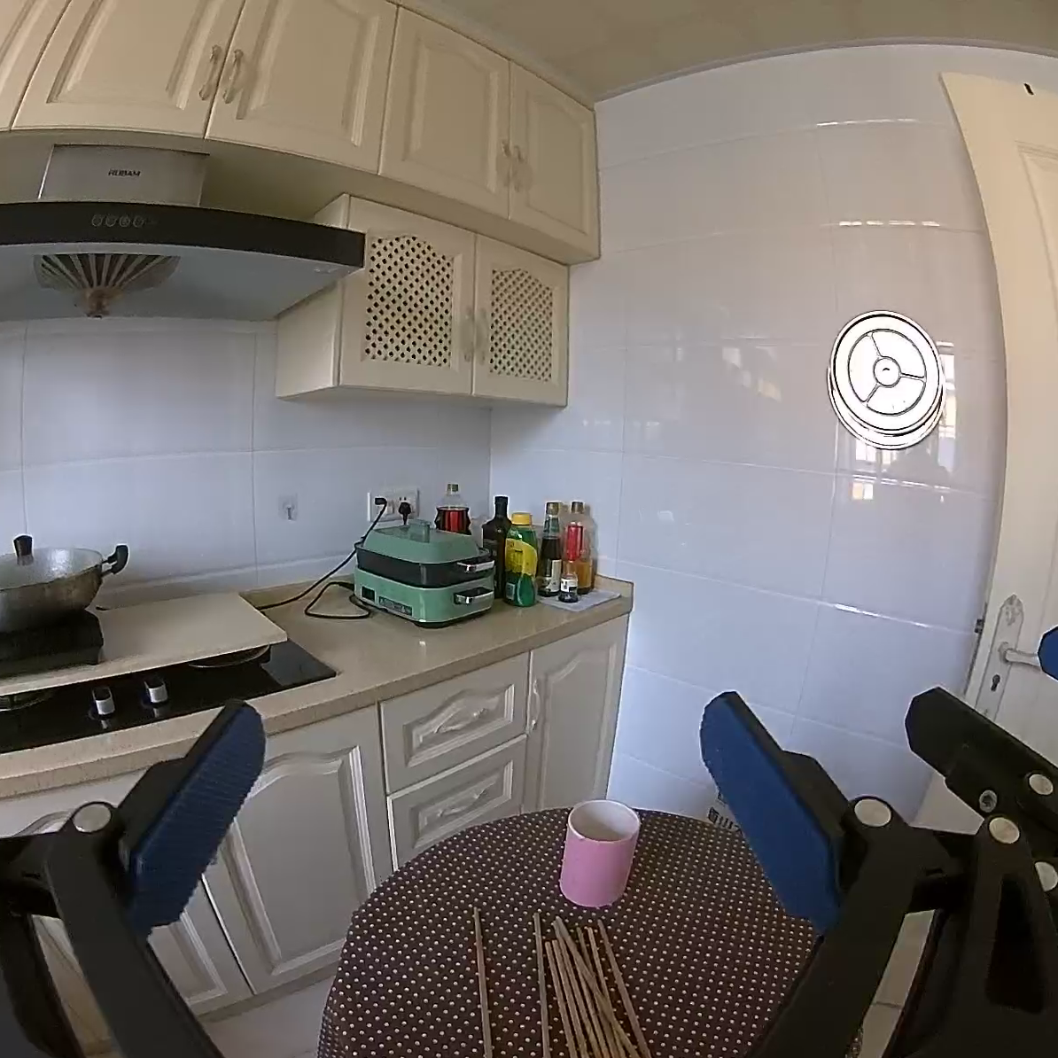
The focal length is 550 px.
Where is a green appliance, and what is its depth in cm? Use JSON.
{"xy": [423, 573], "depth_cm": 119.4}
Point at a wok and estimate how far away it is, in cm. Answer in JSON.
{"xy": [24, 589], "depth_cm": 64.6}
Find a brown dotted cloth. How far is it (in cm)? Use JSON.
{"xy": [708, 950], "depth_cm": 42.9}
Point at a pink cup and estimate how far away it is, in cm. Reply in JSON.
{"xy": [600, 845], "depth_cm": 50.2}
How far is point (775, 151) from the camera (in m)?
0.955
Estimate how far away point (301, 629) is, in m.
1.175
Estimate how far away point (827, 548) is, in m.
1.069
